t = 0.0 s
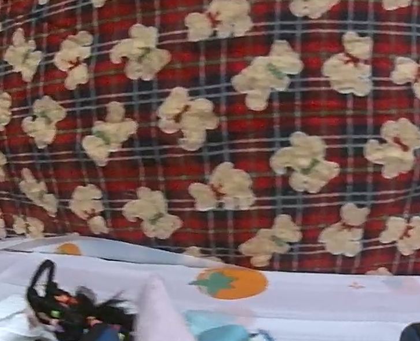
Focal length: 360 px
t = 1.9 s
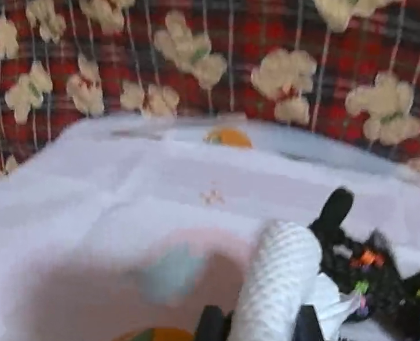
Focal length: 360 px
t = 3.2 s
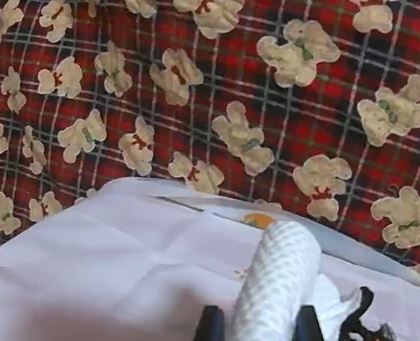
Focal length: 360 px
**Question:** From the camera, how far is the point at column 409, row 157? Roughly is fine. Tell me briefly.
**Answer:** Looks like 30 centimeters.

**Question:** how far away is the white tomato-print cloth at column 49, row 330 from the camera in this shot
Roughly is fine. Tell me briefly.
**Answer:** Maybe 20 centimeters.

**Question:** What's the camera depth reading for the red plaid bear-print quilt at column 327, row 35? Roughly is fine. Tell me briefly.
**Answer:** Roughly 31 centimeters.

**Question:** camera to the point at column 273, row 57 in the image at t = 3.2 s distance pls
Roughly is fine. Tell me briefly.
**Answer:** About 33 centimeters.

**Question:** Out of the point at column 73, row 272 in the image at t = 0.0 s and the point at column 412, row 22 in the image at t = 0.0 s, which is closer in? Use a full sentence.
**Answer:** The point at column 412, row 22 in the image at t = 0.0 s is closest.

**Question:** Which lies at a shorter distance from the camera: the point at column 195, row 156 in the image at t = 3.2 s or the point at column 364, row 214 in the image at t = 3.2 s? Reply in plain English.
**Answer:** Going with the point at column 364, row 214 in the image at t = 3.2 s.

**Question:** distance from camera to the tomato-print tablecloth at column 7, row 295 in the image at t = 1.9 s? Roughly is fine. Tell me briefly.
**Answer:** That's 18 centimeters.

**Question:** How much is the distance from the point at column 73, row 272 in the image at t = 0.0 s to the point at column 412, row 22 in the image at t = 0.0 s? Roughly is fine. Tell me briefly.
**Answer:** approx 54 centimeters

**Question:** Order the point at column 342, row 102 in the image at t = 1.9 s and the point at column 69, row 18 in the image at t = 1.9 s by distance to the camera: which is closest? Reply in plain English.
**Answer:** the point at column 342, row 102 in the image at t = 1.9 s

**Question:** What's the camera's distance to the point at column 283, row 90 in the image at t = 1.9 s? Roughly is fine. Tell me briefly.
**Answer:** Depth: 32 centimeters.

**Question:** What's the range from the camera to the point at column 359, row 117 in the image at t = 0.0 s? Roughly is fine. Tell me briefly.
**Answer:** Its depth is about 38 centimeters.

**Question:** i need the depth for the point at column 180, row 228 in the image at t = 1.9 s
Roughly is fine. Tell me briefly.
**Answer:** Around 25 centimeters.

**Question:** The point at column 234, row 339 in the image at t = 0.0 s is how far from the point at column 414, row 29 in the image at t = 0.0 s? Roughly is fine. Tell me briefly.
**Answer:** Roughly 39 centimeters in a straight line.

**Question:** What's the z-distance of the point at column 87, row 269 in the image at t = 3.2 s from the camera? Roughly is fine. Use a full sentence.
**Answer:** The camera is 27 centimeters from the point at column 87, row 269 in the image at t = 3.2 s.

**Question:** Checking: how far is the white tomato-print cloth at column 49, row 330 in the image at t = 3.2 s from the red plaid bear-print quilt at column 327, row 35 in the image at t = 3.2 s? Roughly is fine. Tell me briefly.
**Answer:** Just about 33 centimeters.

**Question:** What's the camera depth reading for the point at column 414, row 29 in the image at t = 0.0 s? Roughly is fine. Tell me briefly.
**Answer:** 35 centimeters, roughly.

